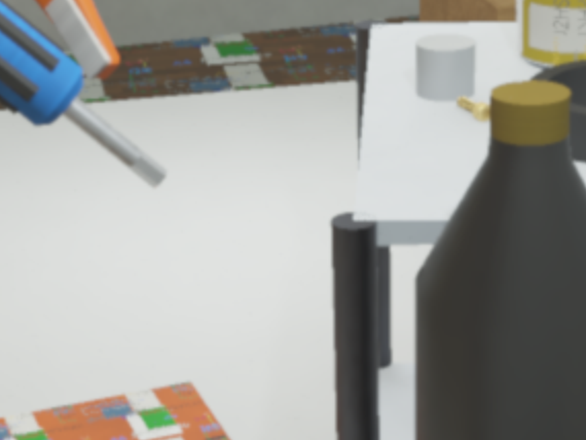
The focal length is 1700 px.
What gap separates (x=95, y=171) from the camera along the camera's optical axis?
1.49 metres

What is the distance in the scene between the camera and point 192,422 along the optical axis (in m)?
1.01

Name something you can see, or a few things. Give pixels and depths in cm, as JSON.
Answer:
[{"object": "cylinder", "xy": [445, 66], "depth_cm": 86.7}, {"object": "screwdriver", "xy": [23, 66], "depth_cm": 47.5}]

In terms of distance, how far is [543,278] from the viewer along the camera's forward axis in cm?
63.5

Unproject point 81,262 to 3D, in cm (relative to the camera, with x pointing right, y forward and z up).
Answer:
(-16.2, 129.8, -3.2)

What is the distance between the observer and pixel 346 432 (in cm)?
75.8

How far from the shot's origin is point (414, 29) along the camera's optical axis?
1003 millimetres

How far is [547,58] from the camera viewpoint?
2.989 ft

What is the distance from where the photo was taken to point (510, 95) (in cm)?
64.1

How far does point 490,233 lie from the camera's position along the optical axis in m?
0.64
